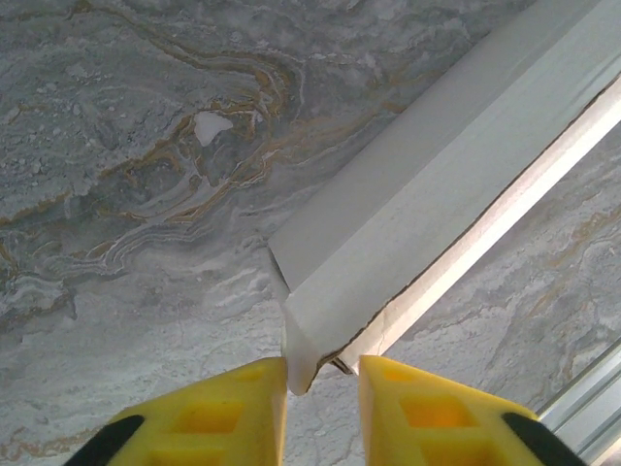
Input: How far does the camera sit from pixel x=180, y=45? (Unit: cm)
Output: About 21.4 centimetres
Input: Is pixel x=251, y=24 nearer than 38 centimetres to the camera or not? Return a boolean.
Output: True
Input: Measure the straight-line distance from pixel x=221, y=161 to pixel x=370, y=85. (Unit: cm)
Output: About 10.2 centimetres
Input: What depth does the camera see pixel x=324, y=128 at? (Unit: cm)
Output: About 23.2 centimetres
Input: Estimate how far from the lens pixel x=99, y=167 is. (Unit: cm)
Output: About 21.3 centimetres
